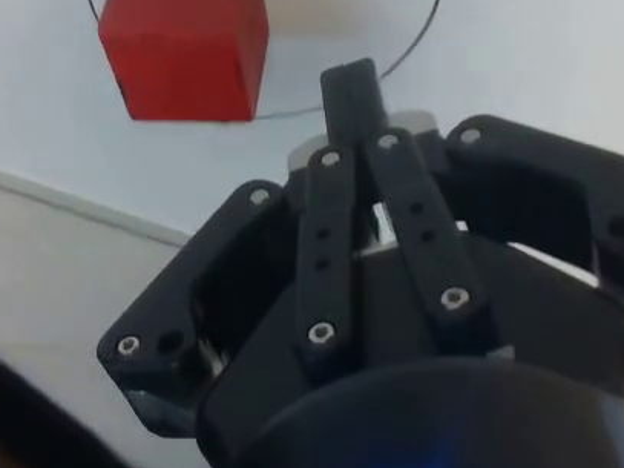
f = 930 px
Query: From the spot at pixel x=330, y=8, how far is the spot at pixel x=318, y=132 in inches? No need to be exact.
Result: 3
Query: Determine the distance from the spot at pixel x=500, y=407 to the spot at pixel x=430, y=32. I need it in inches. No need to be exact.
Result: 11
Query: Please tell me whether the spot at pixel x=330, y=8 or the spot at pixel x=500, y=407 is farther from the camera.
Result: spot at pixel x=330, y=8
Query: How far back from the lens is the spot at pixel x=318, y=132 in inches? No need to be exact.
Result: 17
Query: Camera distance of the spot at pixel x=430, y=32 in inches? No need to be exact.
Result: 15
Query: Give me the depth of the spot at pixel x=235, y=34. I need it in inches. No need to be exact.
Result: 12
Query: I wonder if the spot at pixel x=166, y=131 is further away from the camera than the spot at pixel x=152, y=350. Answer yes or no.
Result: yes
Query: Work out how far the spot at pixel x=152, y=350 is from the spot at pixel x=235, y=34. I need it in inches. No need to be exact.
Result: 7
